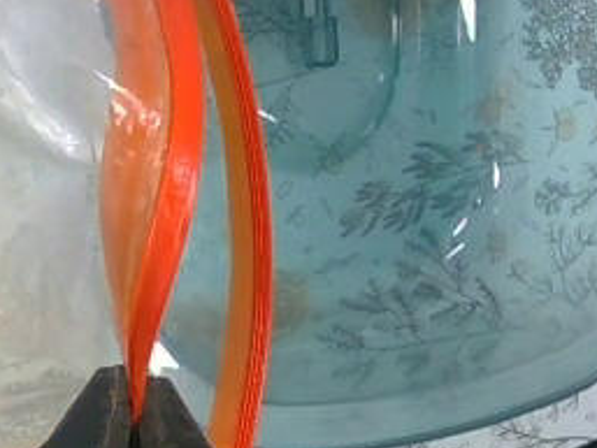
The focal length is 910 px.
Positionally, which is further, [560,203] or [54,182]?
[560,203]

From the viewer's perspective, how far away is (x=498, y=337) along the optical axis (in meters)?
0.444

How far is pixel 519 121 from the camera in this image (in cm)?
44.3

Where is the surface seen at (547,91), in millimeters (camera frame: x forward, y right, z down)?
(452, 113, -61)

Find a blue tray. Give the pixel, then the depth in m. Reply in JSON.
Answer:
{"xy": [533, 251], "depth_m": 0.453}

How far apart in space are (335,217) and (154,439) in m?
0.287

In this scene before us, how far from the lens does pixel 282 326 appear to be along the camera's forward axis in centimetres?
37.7

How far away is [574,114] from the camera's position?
463mm

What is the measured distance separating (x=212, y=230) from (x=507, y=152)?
0.157m

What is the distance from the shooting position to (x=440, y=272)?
422 millimetres

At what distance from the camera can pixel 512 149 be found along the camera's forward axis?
0.442 meters

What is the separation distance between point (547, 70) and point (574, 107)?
2.5 centimetres

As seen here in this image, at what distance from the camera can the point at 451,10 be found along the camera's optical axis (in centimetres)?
41.7

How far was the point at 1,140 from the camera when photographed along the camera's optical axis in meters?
0.306

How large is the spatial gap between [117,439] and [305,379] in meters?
0.284

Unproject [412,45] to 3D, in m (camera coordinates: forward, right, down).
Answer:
(0.406, 0.047, -0.075)

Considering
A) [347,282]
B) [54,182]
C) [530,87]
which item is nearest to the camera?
[54,182]

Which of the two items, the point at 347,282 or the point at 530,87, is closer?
the point at 347,282
